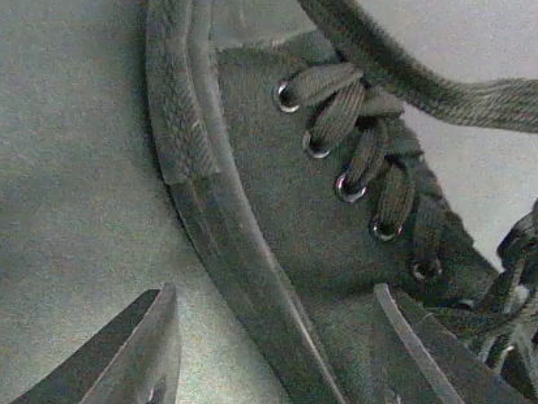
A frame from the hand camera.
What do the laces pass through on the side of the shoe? Metal-rimmed eyelets
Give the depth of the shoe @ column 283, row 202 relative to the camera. It's 0.148 metres away.
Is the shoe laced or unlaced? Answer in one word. Laced
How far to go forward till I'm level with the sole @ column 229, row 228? Roughly 0.048 metres.
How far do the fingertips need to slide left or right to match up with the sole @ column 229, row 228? Roughly 0.013 metres left for the sole @ column 229, row 228.
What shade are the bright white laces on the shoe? They aren't white; they're dark, blackish grey.
